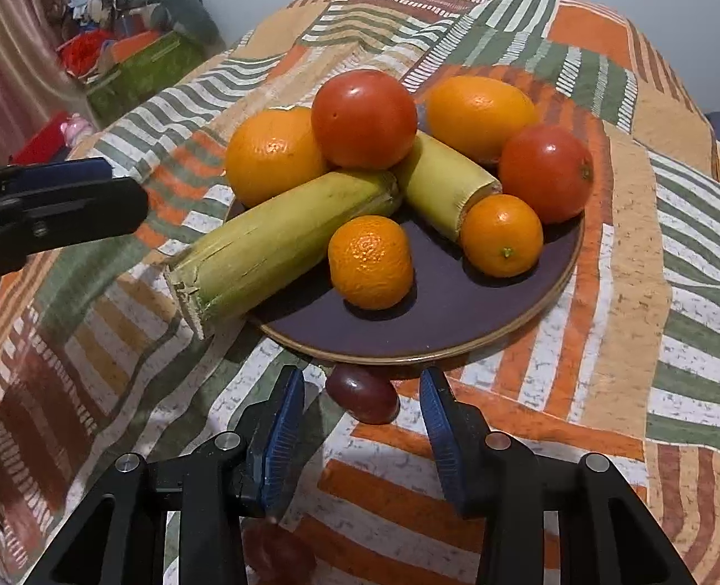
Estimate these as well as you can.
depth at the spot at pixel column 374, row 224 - 0.13 metres
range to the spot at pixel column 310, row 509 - 0.10 metres
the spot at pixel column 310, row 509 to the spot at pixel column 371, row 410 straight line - 0.04 metres
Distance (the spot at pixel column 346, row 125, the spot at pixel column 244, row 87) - 0.30 metres
